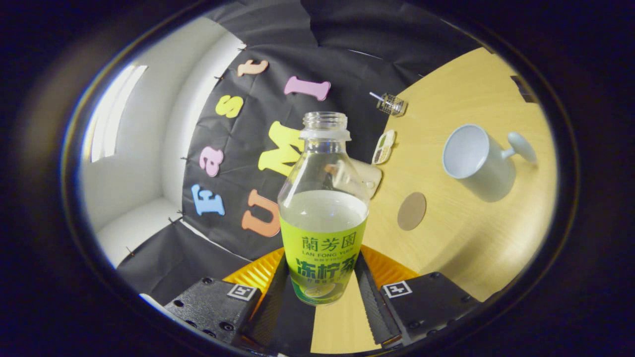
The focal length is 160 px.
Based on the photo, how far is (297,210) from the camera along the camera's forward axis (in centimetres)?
8.5

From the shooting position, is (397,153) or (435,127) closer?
(435,127)

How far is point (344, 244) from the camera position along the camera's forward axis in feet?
0.282

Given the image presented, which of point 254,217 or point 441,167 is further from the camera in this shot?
point 254,217

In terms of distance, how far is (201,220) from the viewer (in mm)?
1005

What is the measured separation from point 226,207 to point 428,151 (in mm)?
1175

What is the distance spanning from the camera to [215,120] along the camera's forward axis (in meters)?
0.889

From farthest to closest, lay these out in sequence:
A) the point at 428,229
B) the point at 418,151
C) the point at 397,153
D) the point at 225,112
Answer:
1. the point at 225,112
2. the point at 397,153
3. the point at 418,151
4. the point at 428,229

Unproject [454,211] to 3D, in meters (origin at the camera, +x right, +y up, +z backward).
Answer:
(0.215, -0.055, -0.187)

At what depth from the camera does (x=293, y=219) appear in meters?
0.085

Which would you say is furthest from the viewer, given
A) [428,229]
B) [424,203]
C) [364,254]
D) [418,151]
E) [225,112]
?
[225,112]

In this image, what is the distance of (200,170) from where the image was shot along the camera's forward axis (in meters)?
0.964

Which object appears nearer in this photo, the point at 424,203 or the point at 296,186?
the point at 296,186

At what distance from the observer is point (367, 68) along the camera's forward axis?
2.326 feet

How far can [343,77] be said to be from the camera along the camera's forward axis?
0.752 metres

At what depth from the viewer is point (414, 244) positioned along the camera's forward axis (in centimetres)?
25.1

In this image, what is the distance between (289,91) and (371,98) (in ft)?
1.621

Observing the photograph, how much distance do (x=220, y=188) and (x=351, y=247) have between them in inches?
44.97

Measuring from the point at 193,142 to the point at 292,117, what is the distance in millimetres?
879

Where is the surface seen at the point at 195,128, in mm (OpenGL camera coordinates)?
(-1047, 508, -924)

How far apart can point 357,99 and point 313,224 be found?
91.1cm

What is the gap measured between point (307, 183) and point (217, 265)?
111.1 centimetres

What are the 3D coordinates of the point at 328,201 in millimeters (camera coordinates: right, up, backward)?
(4, -12, -84)
